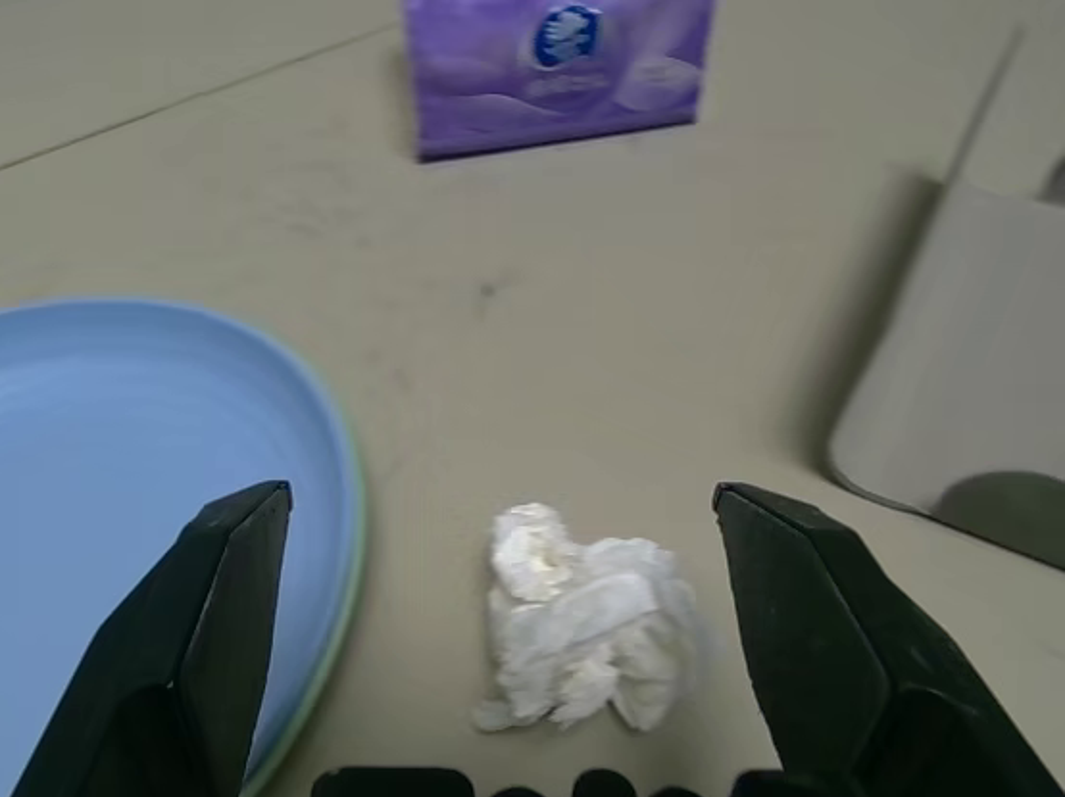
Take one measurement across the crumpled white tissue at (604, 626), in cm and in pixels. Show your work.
Physical span ≈ 4.5 cm
Endpoints: (486, 615), (697, 635)
Span in the image = √((697 - 486)² + (635 - 615)²) = 212 px
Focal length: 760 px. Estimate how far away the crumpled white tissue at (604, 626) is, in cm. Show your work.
Depth = focal length × physical span / span in the image = 760 × 4.5 / 212 = 16.1 cm
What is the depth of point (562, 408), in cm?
22.3
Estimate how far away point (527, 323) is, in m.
0.248
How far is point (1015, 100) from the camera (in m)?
0.297
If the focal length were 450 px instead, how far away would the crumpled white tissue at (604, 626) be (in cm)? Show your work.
Depth = focal length × physical span / span in the image = 450 × 4.5 / 212 = 9.6 cm
